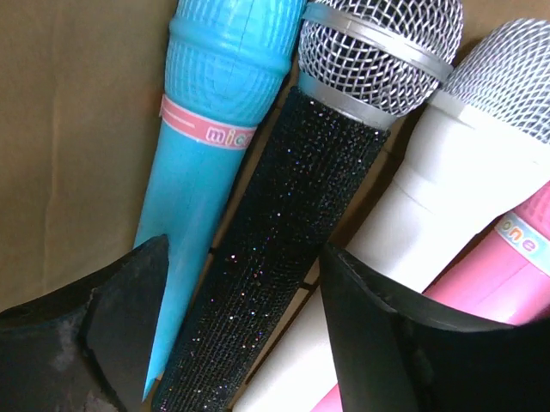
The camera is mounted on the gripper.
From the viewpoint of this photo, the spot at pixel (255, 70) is 12 cm away.
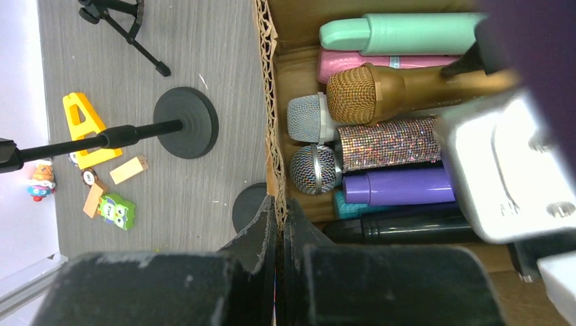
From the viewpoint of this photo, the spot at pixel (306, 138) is 27 cm away.
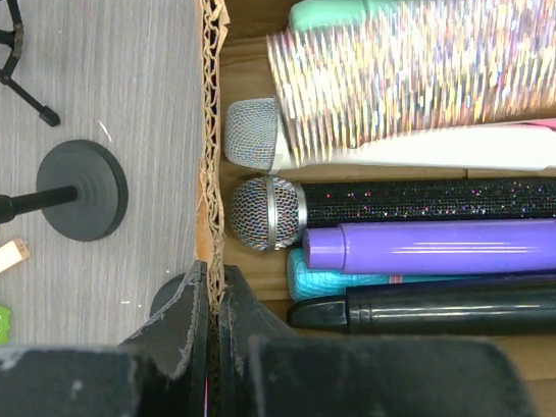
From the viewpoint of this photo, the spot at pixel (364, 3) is 23 cm away.
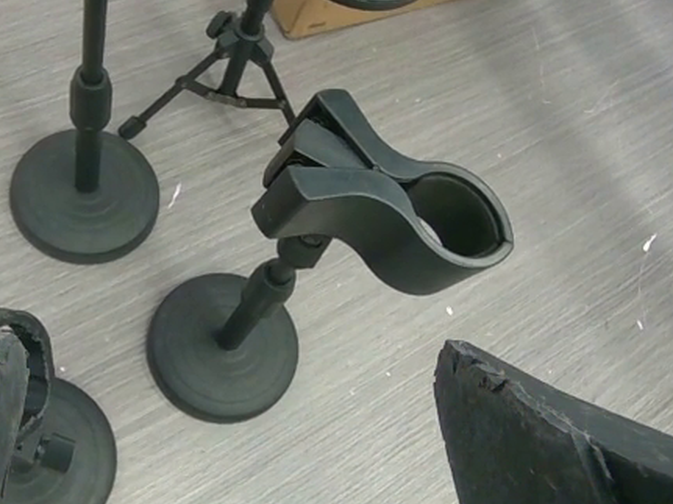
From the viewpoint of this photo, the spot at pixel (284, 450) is 47 cm away.
